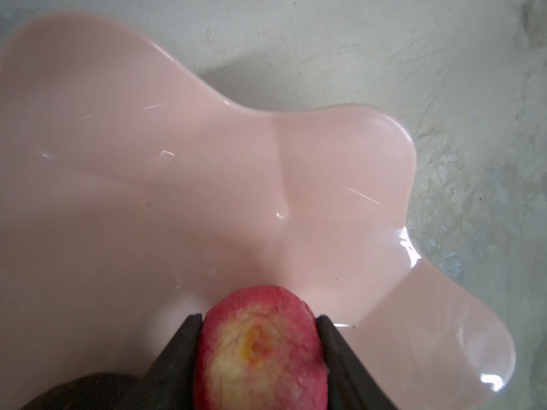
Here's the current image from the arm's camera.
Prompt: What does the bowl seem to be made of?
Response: It seems to be made of smooth, glossy plastic or ceramic.

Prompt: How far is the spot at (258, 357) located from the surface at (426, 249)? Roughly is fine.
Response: 0.16m

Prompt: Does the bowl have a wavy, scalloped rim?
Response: Yes, it does

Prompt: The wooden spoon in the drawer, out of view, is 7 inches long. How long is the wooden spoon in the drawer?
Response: 7 inches

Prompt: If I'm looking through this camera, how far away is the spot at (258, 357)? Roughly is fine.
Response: 0.08m

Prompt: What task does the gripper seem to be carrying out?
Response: Picking or placing a round item

